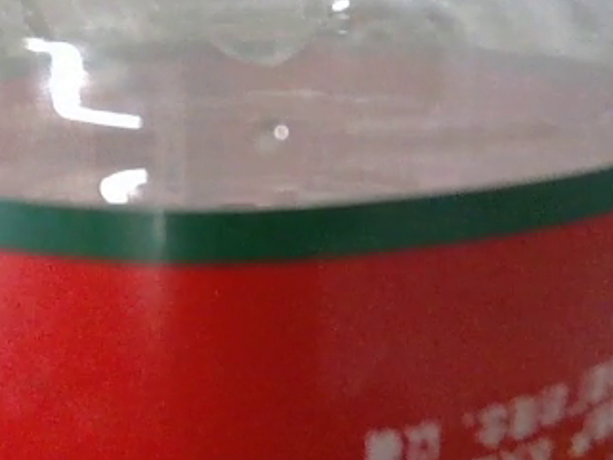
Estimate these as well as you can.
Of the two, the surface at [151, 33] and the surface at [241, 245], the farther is the surface at [151, 33].
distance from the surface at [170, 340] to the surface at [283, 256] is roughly 8 millimetres
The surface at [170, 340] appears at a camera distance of 43 millimetres.
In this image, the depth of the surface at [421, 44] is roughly 143 millimetres.
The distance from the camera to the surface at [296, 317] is 45 millimetres.
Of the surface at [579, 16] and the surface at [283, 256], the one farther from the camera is the surface at [579, 16].
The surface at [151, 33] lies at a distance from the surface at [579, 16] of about 83 millimetres.
